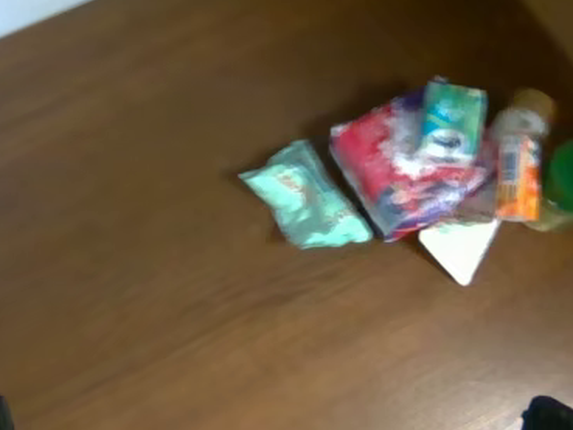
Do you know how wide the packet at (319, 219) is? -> Around 6.7 cm
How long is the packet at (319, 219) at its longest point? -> Around 11.3 cm
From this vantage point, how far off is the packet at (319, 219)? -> Around 48.9 cm
